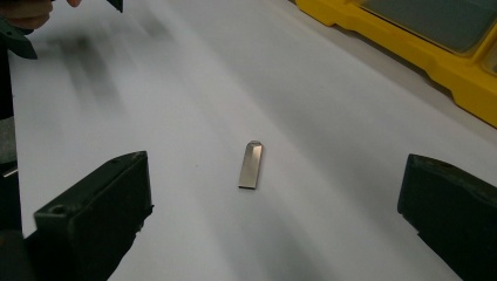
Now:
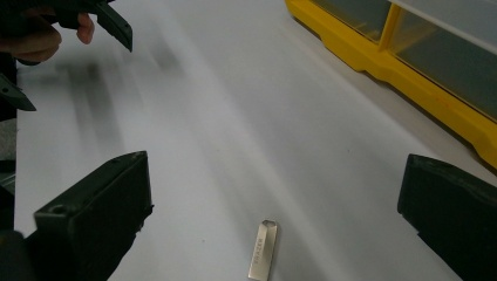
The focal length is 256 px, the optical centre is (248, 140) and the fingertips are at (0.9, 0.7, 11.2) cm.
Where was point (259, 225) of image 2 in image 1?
[245, 146]
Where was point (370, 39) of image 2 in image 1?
out of view
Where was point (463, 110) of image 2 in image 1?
[415, 41]
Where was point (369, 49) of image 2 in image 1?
[337, 3]
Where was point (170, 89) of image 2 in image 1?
[161, 53]
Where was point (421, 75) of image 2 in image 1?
[381, 19]
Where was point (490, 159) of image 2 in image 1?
[439, 79]
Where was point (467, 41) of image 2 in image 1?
out of view
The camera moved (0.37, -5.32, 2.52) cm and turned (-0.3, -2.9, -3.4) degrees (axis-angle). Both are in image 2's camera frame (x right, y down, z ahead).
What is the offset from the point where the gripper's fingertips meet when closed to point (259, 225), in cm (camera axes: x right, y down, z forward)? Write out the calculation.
In image 1: (245, 146)
Lens distortion: small
Without the rotation = (245, 146) rotated by (0.3, 2.9, 3.4) degrees = (258, 145)
Shift in y = 145 - 225 = -80 px
Pixels from centre = 145 - 140 = 5 px
Depth = (focal length * move down - pixels from centre * move ahead) / shift = (256 * (-5.32) - 5 * 2.52) / (-80) = (-1361.92 - 12.6) / (-80) = -1374.52 / (-80) = 17.2 cm
Right of the camera = (x - centre x) * depth / focal length = (259 - 248) * 17.2 / 256 = 0.7 cm
Down from the camera = (y - centre y) * depth / focal length = (225 - 140) * 17.2 / 256 = 5.7 cm
From the fingertips = (right, down, depth) - fingertips = (0.7, 5.7, 17.2) - (0.9, 0.7, 11.2) = (-0.2, 5.0, 6.0) cm
Would closing now pinch that exact spot? no
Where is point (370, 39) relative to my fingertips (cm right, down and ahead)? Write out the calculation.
In image 1: out of view, so can't triangulate
Estimated depth ~ 22.6 cm
Right of the camera ~ 11.0 cm
Down from the camera ~ -9.0 cm
From the fingertips = (right, down, depth) - fingertips = (11.0, -9.0, 22.6) - (0.9, 0.7, 11.2) = (10.1, -9.7, 11.4) cm
Would closing now pinch that exact spot? no
